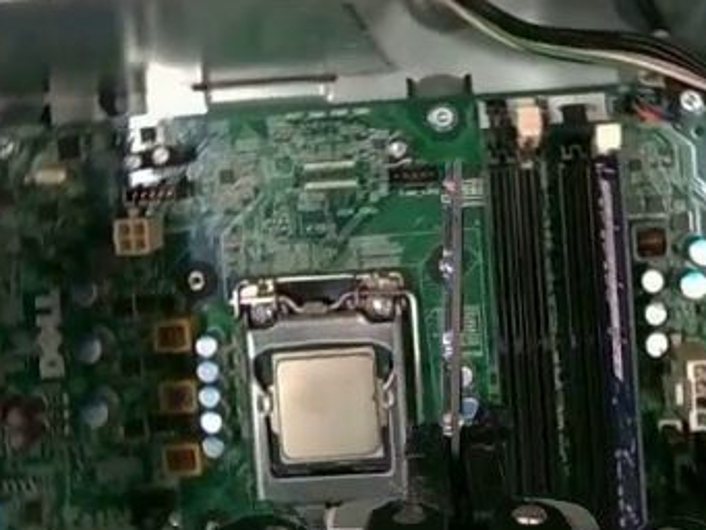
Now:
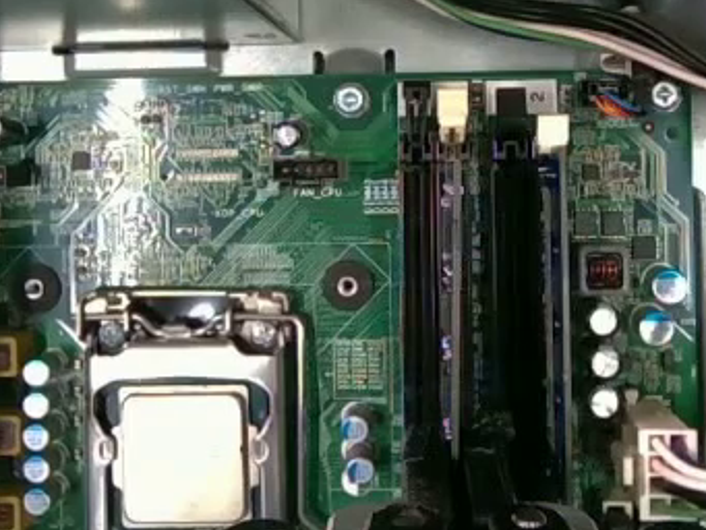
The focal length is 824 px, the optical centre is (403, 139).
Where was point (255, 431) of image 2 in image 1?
[382, 382]
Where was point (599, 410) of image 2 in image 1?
[652, 351]
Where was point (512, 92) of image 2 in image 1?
[575, 107]
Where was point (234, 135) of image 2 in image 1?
[350, 150]
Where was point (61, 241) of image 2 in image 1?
[213, 241]
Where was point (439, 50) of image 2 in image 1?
[508, 72]
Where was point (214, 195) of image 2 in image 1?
[336, 198]
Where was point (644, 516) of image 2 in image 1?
[693, 427]
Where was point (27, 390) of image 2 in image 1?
[200, 360]
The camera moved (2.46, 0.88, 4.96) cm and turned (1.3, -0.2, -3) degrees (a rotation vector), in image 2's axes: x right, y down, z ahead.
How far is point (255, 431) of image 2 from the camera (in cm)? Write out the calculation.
Same point in image 1: (382, 382)
Lens distortion: small
Corrected for the turn = (382, 382) rotated by (-1.3, 0.2, 3) degrees = (371, 401)
Disparity in x = 371 - 255 = 116 px
Pixels from centre = 371 - 403 = -32 px
Depth = (focal length · move right - pixels from centre · move ahead) / disparity = (824 · 2.46 - (-32) · 4.96) / 116 = (2027.04 - (-158.72)) / 116 = 2185.76 / 116 = 18.8 cm
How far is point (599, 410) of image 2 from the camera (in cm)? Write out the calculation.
Same point in image 1: (652, 351)
Lens distortion: small
Corrected for the turn = (652, 351) rotated by (-1.3, 0.2, 3) degrees = (645, 384)
Disparity in x = 645 - 599 = 46 px
Pixels from centre = 645 - 403 = 242 px
Depth = (focal length · move right - pixels from centre · move ahead) / disparity = (824 · 2.46 - 242 · 4.96) / 46 = (2027.04 - 1200.32) / 46 = 826.72 / 46 = 18.0 cm
